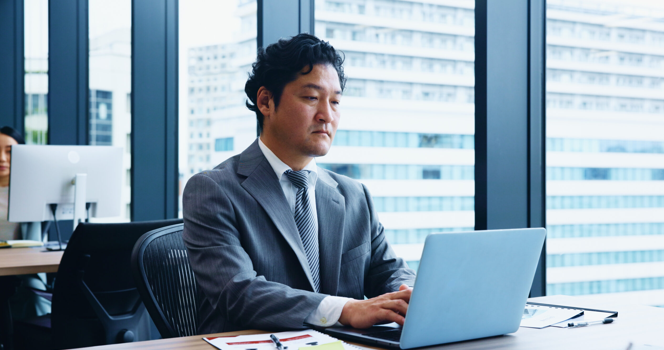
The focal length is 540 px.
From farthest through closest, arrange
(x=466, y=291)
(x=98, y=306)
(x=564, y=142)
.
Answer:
(x=98, y=306)
(x=564, y=142)
(x=466, y=291)

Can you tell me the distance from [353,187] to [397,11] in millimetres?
1119

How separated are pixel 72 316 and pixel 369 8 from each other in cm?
181

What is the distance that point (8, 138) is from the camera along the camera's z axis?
11.9 ft

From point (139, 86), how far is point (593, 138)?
9.55 ft

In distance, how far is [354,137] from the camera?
2484 mm

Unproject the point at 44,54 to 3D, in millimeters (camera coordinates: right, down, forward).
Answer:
(-2755, -1154, 5150)

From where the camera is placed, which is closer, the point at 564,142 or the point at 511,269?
the point at 511,269

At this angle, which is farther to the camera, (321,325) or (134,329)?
(134,329)

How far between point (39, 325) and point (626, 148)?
7.91ft

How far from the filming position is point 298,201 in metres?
1.50

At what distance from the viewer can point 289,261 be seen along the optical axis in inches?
54.2

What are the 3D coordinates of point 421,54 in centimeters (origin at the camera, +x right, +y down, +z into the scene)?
(37, -50, 223)

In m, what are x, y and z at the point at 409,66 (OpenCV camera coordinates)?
(0.33, -0.46, 2.27)

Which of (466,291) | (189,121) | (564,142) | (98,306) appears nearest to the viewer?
(466,291)

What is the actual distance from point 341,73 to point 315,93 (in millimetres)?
209

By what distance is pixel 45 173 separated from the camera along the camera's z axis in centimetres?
284

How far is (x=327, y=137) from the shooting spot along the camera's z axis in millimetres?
1492

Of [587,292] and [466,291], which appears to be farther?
[587,292]

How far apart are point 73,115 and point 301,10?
8.76ft

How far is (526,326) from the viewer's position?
1.15 m

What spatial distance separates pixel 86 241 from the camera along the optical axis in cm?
204

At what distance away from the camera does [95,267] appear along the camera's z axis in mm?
2118
